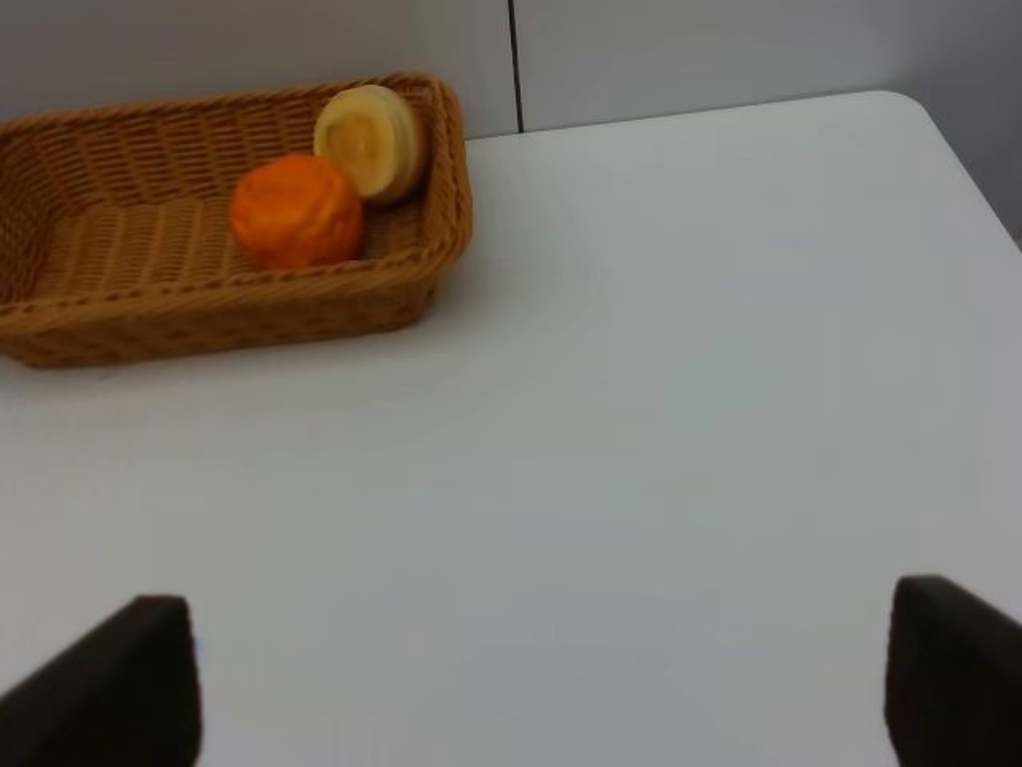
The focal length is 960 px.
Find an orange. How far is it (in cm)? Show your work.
Location: (296, 206)
Opposite edges: (230, 211), (363, 211)
Span in pixels = 363 - 230 = 133 px
True span ≈ 7.3 cm
Distance from the camera = focal length * true span / span in pixels = 960 * 7.3 / 133 = 52.7 cm
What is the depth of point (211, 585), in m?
0.439
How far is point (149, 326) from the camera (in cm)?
50.7
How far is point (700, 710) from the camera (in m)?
0.380
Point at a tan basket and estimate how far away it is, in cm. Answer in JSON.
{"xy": [125, 270], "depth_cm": 58.8}
